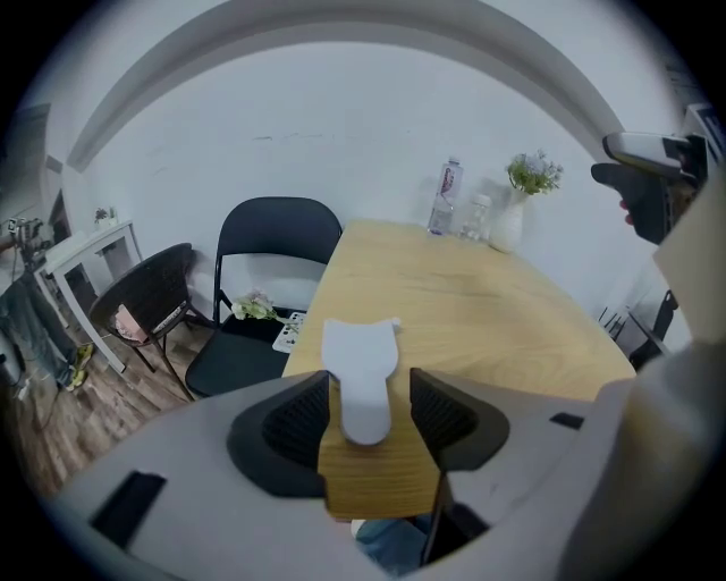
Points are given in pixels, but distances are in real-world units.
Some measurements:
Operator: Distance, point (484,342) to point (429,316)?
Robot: They're about 6.8 centimeters apart.
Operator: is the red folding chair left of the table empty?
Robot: The folding chair is black, not red, and it isn't empty: there are flowers and a white item on its seat.
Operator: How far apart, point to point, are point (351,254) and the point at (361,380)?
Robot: 23.7 centimeters
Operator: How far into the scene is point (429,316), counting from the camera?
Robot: About 18.5 centimeters.
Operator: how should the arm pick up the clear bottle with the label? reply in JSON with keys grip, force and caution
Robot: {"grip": "close around the sides at mid-body, keeping it upright", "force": "light to moderate", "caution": "thin plastic may crush, and avoid bumping the items next to it"}
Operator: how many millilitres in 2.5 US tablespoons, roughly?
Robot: About 37 mL, since a US tablespoon is roughly 14.8 mL.
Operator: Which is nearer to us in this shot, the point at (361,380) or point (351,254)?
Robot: That would be the point at (361,380).
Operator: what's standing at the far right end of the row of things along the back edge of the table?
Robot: white vase with flowers
